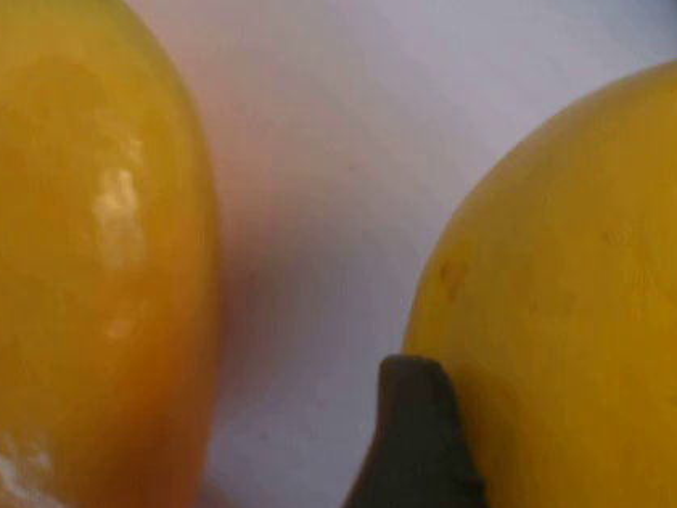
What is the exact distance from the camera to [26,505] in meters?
0.17

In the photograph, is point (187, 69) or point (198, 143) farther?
point (187, 69)

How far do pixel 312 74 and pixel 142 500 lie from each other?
0.09 metres

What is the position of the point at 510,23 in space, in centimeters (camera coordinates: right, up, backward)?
(3.5, 4.7, -19.8)

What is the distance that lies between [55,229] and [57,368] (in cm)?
2.4

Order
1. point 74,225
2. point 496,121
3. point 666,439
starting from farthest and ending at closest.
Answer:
point 496,121
point 74,225
point 666,439

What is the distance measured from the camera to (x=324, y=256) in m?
0.21

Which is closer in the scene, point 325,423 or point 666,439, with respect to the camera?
point 666,439

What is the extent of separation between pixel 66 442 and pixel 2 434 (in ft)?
0.04

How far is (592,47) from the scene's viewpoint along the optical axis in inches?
7.66

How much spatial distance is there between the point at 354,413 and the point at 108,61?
93 mm

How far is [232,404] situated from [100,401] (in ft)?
0.18

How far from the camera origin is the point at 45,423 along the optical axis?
0.17 m

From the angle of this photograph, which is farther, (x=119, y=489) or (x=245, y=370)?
(x=245, y=370)

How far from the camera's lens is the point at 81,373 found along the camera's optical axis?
169mm

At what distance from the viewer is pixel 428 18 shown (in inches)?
7.94

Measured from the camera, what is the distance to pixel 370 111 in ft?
0.68

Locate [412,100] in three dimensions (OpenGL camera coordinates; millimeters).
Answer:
(16, 32, -204)

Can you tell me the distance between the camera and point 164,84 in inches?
7.10

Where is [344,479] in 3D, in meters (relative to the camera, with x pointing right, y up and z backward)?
(0.001, -0.050, -0.217)

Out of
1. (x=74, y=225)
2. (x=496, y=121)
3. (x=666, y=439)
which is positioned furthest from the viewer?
(x=496, y=121)

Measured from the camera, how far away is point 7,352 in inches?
6.62

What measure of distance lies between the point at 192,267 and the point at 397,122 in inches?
2.20
